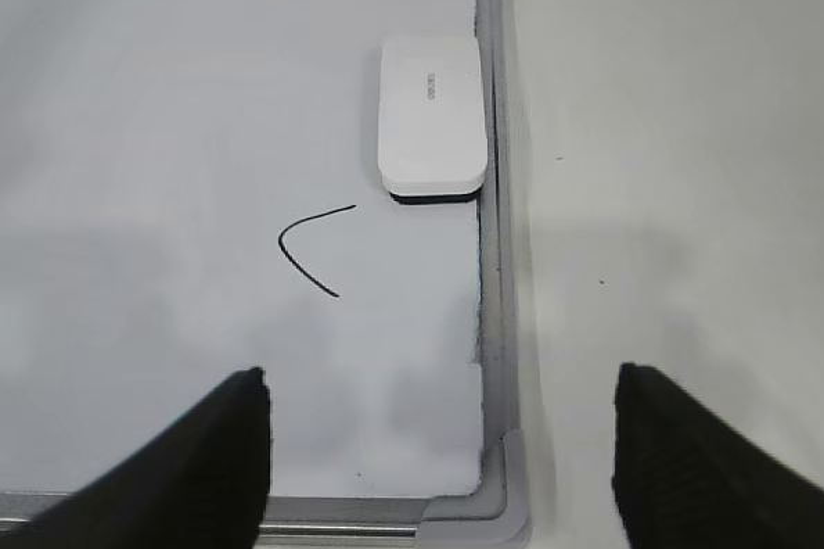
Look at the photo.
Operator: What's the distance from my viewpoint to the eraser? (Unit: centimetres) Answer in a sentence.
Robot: I'd estimate 39.1 cm.
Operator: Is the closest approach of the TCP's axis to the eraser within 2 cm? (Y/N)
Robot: Y
